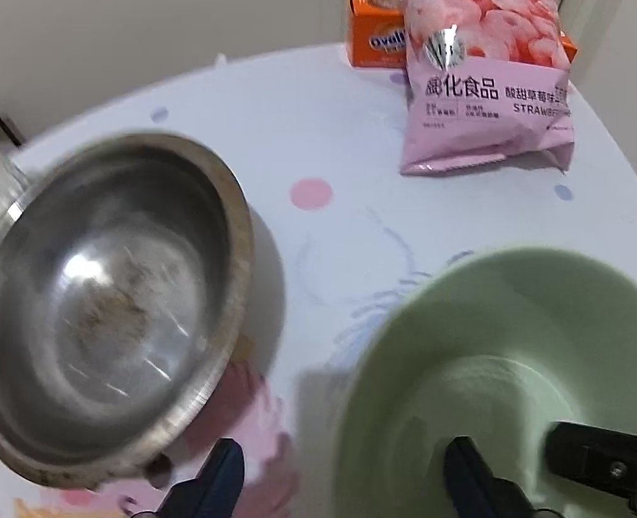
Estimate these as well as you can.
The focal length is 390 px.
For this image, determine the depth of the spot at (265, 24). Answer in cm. about 40.4 centimetres
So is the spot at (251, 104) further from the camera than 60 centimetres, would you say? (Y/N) N
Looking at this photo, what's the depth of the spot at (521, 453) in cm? about 10.6 centimetres
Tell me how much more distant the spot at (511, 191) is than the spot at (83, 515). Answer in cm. about 7.7 centimetres
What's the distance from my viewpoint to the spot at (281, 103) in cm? about 27.6 centimetres
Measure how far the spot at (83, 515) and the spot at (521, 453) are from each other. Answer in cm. about 22.6 centimetres
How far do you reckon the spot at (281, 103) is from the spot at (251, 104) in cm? about 2.3 centimetres
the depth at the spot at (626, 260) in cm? about 20.6 centimetres
